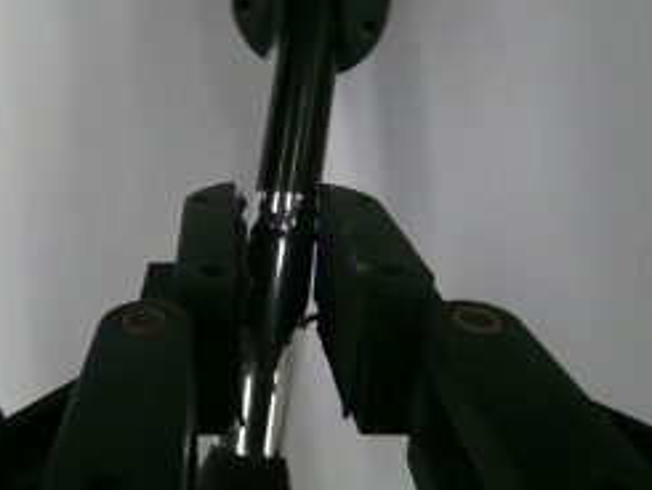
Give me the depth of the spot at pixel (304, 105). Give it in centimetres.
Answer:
It's roughly 9.8 centimetres from the lens.
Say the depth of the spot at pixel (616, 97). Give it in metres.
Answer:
Its depth is about 0.157 metres.
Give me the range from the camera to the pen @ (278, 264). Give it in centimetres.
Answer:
I'd say 9.4 centimetres.
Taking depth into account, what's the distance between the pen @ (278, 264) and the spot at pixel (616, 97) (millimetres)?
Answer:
109 millimetres or so.
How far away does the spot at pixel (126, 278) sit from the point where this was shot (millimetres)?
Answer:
Around 161 millimetres.
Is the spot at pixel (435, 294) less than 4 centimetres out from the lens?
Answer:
no
